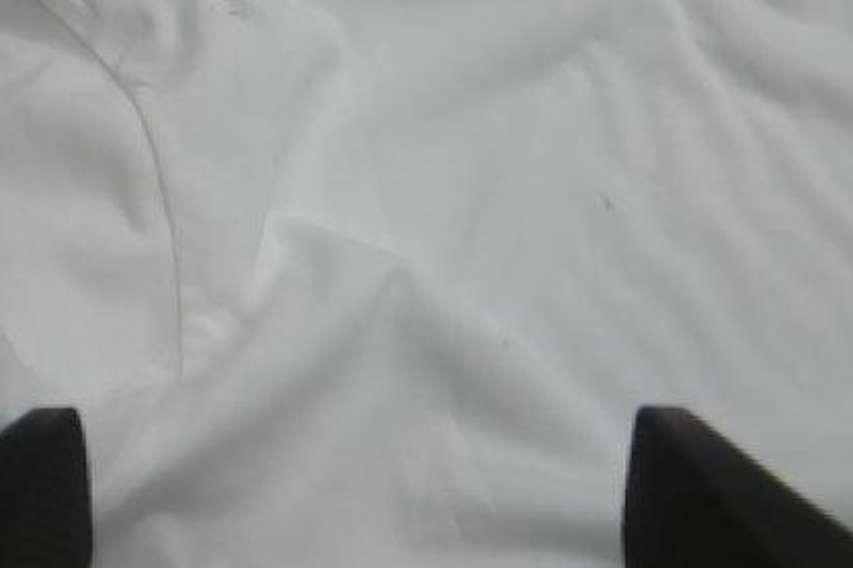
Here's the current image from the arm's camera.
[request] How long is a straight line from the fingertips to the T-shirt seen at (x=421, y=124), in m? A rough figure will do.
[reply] 0.23
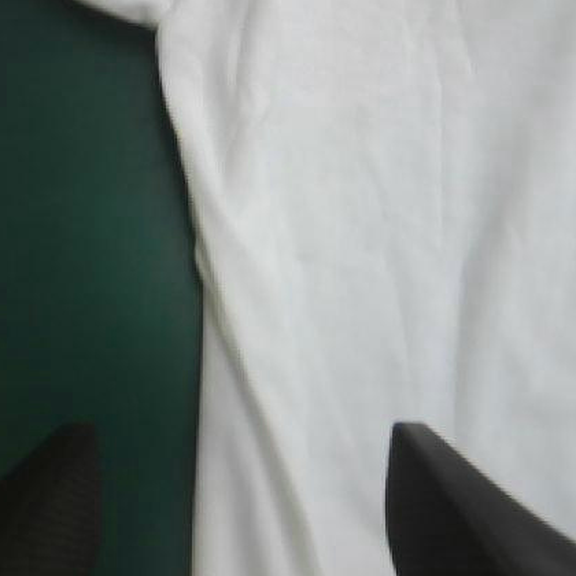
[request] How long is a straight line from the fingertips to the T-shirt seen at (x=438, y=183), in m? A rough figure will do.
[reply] 0.14
